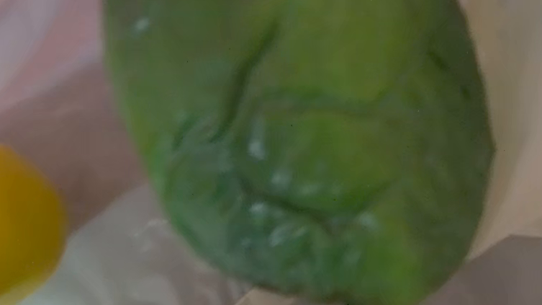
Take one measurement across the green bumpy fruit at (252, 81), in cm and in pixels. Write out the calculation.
True size: about 6.2 cm
Endpoints: (104, 36), (494, 157)
Size in pixels = sqrt((494 - 104)^2 + (157 - 36)^2) = 408 px
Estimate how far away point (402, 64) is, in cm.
6.6
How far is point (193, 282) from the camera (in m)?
0.116
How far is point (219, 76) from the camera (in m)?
0.064
